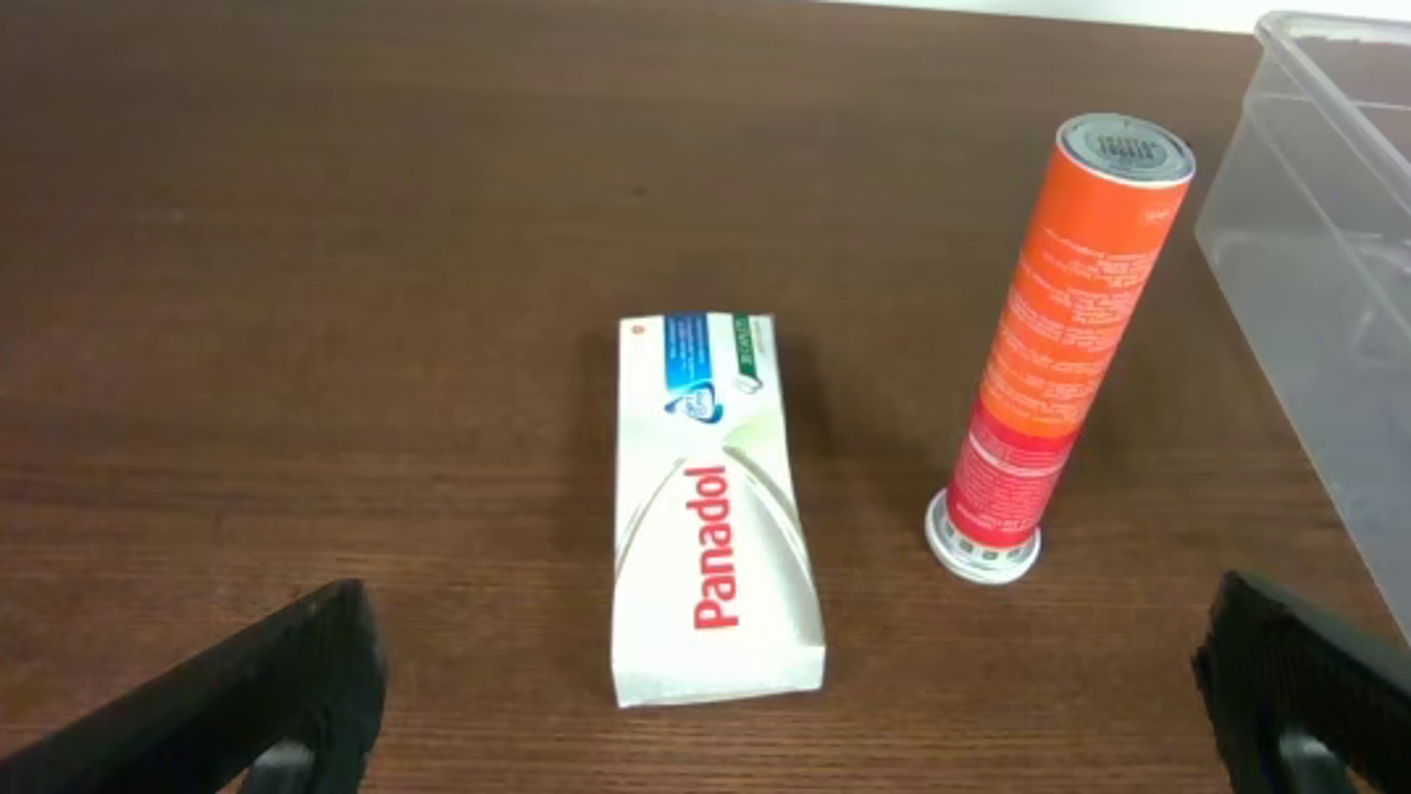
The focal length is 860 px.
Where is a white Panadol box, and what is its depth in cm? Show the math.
Pixel: (713, 587)
Opposite edges: (615, 512), (794, 503)
Size in pixels = √((794 − 615)² + (512 − 503)²) = 179 px
True size ≈ 4.7 cm
Depth = focal length × true size ÷ size in pixels = 860 × 4.7 ÷ 179 = 22.6 cm
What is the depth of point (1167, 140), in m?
0.175
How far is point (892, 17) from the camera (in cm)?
55.8
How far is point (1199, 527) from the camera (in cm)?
27.2
